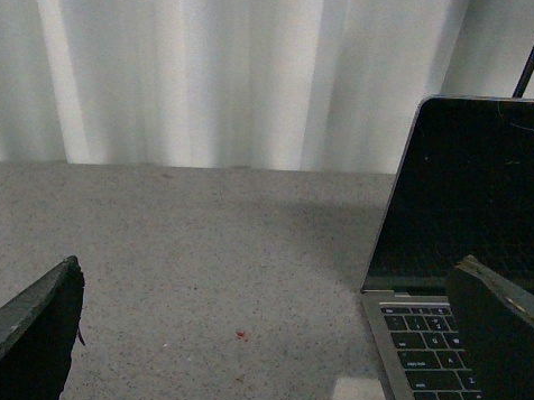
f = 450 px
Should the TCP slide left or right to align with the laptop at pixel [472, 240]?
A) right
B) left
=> A) right
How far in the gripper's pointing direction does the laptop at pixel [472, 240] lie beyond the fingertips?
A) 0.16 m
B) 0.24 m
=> B) 0.24 m
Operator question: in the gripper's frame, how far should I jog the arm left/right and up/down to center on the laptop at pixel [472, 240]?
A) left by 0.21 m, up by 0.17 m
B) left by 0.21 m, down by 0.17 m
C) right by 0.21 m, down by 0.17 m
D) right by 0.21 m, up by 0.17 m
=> C) right by 0.21 m, down by 0.17 m
